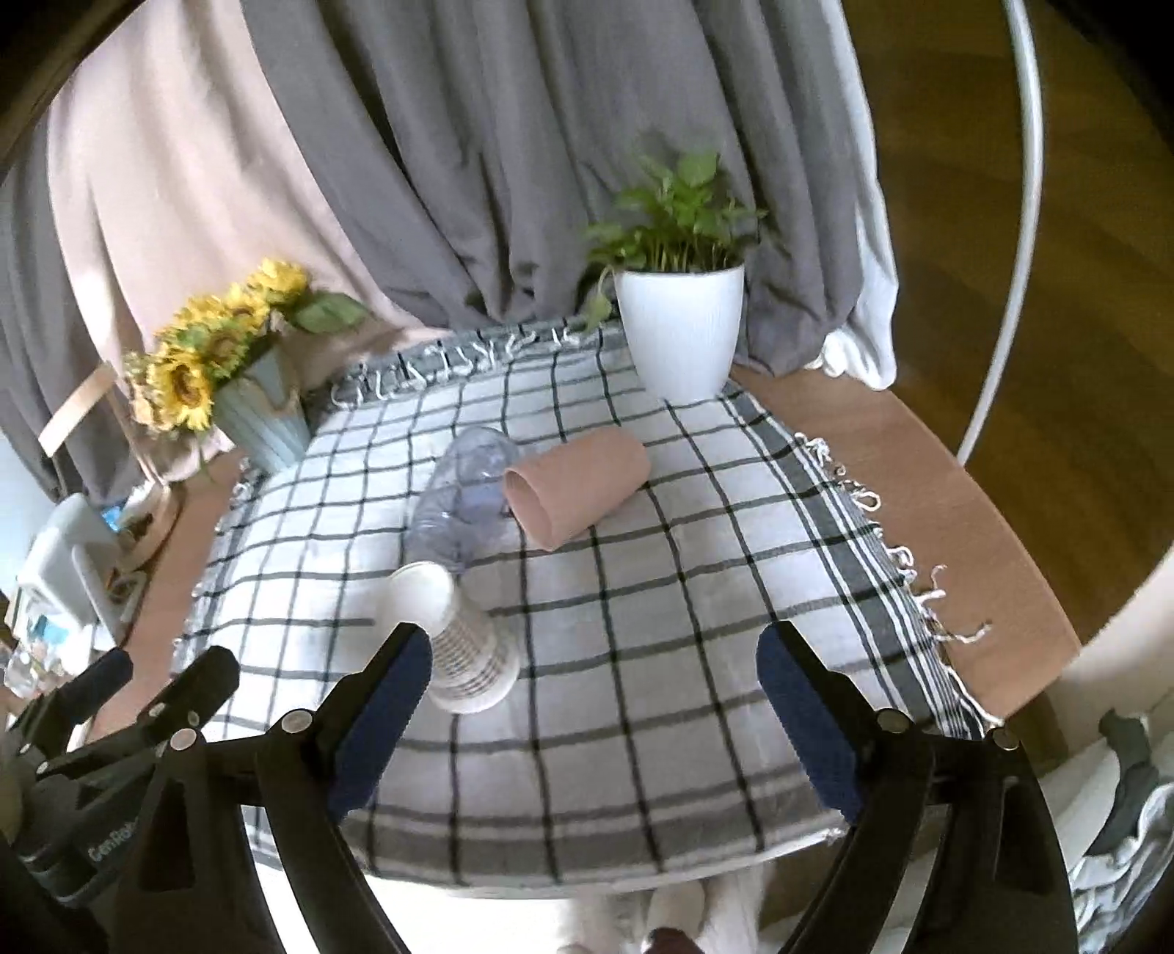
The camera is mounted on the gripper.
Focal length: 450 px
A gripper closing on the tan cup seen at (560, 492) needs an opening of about 6.7 cm.
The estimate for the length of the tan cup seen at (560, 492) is 12.2 cm.
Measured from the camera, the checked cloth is 24.7 cm away.
